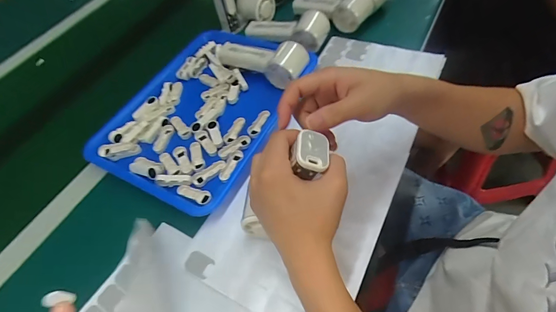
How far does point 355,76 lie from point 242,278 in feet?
0.827

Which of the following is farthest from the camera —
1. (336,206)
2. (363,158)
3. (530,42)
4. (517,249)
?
(530,42)

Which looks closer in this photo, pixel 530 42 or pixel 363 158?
pixel 363 158

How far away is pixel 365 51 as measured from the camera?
544 mm

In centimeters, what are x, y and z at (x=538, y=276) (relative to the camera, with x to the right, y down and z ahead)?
(23.0, 10.6, 27.4)

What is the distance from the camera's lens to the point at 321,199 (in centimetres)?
25.8

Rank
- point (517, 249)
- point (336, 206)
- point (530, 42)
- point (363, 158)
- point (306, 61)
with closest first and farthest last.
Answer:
point (336, 206), point (517, 249), point (363, 158), point (306, 61), point (530, 42)

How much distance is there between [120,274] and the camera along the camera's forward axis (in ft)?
1.214

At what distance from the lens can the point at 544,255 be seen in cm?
27.7

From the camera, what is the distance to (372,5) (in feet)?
1.932

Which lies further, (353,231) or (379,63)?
(379,63)

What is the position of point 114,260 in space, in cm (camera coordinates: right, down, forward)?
(-24.7, 15.7, 47.0)

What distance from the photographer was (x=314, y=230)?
255 mm

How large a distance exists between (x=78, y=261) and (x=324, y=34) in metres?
0.541

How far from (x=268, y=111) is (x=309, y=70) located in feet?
0.345

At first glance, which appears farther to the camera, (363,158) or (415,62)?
(415,62)

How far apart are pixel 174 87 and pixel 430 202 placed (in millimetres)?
496

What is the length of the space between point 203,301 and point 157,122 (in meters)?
0.285

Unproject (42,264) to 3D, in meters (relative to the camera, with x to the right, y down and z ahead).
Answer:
(-0.330, 0.152, 0.435)

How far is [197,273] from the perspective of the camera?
36.1cm

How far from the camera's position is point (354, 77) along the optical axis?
301 mm

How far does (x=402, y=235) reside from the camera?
0.540m

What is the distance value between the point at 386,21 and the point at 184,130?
453 mm
